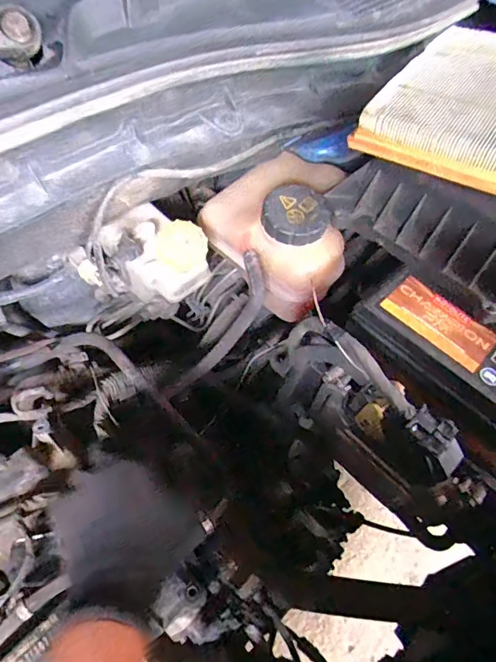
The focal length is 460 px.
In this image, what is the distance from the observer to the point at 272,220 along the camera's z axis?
1.498ft

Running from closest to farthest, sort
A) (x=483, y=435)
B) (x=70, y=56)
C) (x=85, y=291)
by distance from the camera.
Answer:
(x=70, y=56) → (x=483, y=435) → (x=85, y=291)

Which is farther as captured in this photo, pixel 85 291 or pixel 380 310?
pixel 85 291

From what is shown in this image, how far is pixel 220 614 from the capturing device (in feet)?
1.305

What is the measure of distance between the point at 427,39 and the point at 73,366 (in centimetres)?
55.4

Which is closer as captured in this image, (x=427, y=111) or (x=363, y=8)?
(x=427, y=111)

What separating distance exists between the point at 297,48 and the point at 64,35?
0.650ft

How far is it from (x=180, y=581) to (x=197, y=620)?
0.041m

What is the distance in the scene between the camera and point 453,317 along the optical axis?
1.359 feet

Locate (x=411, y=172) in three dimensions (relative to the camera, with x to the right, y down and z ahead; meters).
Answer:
(0.152, -0.148, 0.432)

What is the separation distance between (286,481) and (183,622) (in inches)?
11.97

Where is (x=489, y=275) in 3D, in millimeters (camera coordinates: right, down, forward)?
(210, -48, 401)

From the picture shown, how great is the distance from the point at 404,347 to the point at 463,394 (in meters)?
0.061

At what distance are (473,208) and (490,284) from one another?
6.8cm

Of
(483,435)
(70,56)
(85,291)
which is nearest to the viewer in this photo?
(70,56)

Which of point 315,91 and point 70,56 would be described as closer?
point 70,56

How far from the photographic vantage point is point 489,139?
1.296 ft

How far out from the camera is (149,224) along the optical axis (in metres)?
0.521

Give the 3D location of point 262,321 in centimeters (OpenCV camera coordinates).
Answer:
(1.9, -1.3, 61.3)

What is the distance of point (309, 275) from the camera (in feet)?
1.568

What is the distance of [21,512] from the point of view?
38.3 centimetres

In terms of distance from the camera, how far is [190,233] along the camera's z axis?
48.1 cm

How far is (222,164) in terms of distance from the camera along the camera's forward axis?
18.98 inches
